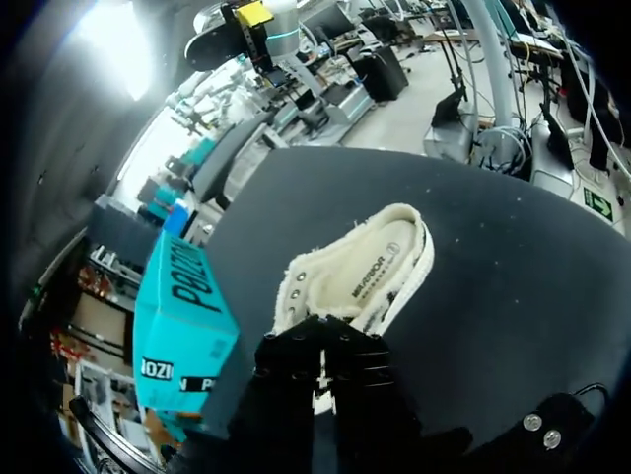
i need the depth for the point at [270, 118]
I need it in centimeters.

111.6 cm

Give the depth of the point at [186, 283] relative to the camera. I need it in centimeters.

34.4 cm

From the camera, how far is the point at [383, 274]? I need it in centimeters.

19.9 cm

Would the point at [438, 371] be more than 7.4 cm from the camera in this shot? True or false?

True

